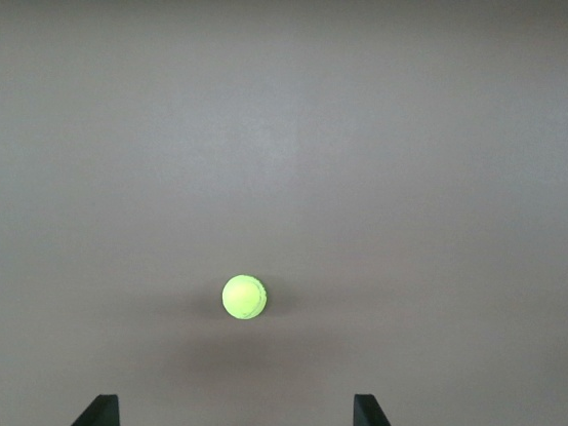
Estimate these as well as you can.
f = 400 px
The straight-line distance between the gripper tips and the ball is 0.416m.
